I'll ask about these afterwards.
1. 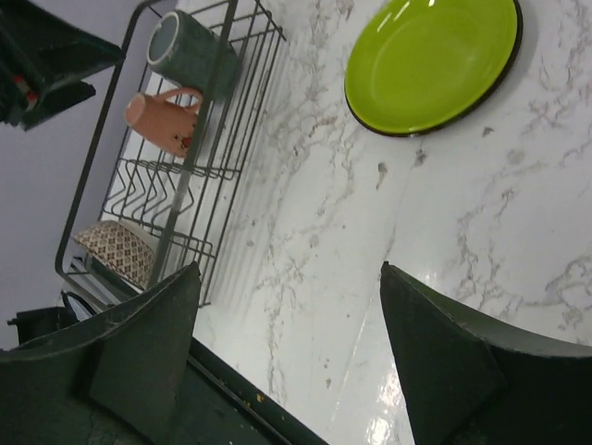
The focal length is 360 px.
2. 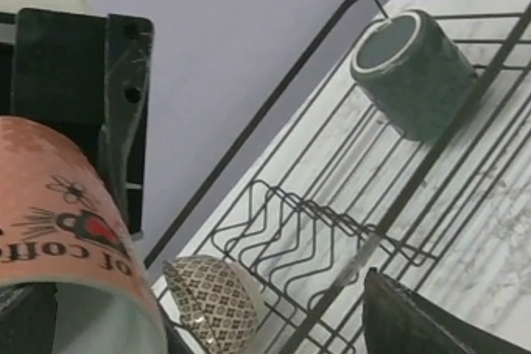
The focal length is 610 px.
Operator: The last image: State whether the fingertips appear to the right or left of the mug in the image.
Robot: right
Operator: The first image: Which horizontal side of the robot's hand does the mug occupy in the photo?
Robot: left
